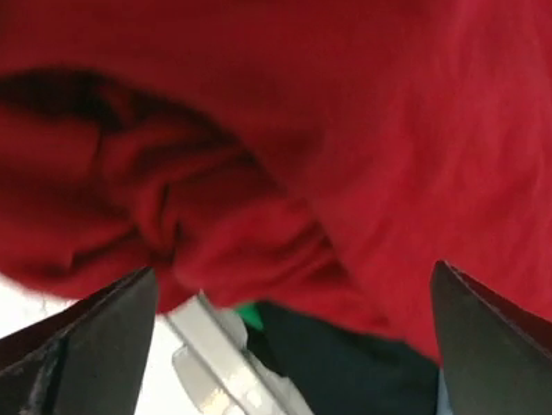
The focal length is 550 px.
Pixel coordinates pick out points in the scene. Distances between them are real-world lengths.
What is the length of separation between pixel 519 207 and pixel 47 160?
8.18 inches

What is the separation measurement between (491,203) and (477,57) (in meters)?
0.07

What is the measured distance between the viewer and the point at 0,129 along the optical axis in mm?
159

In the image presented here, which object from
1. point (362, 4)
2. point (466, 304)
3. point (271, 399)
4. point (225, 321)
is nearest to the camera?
point (466, 304)

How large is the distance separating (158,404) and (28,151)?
21.4 centimetres

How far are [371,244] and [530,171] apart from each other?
92 millimetres

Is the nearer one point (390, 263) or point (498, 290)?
point (390, 263)

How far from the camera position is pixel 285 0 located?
0.16 metres

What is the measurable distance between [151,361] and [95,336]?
229 millimetres

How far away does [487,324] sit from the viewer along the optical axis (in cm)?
10.2

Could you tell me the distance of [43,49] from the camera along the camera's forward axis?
0.15 metres

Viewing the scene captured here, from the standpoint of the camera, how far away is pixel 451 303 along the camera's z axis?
0.12 metres

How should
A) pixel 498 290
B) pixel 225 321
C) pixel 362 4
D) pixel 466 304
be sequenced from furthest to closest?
pixel 225 321
pixel 498 290
pixel 362 4
pixel 466 304

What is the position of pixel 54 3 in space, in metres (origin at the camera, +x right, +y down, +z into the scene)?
(-0.062, -0.057, 0.152)

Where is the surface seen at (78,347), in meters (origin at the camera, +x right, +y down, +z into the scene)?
(-0.034, 0.024, 0.096)

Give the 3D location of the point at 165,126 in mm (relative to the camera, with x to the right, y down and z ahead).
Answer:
(-35, -26, 174)

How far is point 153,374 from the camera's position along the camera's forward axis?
0.32 m

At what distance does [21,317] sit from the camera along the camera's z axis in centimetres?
27.9

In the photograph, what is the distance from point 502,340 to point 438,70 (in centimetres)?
12.3

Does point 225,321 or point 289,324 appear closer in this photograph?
point 289,324

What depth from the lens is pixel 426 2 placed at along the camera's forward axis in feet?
0.59

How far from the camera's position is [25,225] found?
0.544ft
